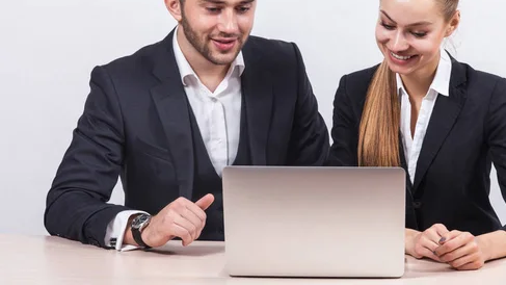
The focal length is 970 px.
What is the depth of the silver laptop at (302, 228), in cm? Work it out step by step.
Opposite edges: (224, 221), (405, 222)
True size ≈ 38.4 cm
Size in the image = √((405 − 224)² + (222 − 221)²) = 181 px
Depth = focal length × true size / size in the image = 970 × 38.4 / 181 = 205.8 cm
